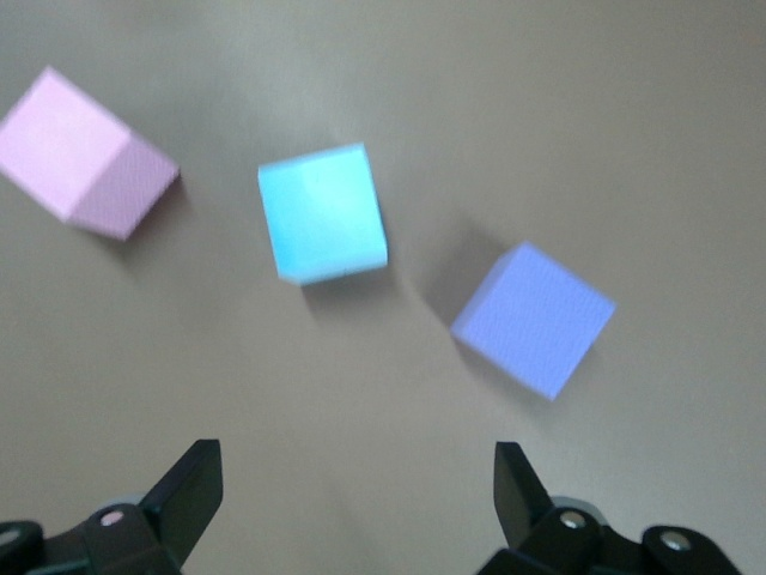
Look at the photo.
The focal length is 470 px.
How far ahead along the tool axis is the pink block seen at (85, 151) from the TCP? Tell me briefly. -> 10.2cm.
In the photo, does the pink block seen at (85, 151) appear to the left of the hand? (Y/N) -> Y
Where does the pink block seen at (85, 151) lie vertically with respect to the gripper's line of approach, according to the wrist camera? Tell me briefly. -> 13.2cm up.
